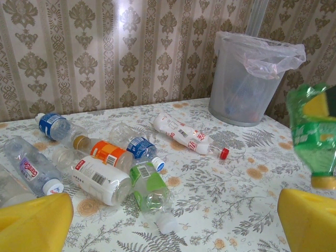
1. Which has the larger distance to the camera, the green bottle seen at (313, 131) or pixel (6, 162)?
Pixel (6, 162)
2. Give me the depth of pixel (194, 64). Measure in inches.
Approximately 34in
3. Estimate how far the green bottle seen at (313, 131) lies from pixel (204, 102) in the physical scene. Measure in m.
Approximately 0.61m
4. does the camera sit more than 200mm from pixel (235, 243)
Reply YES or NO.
YES
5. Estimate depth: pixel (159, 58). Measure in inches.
Approximately 30in
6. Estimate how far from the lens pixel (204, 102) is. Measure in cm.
Approximately 89cm
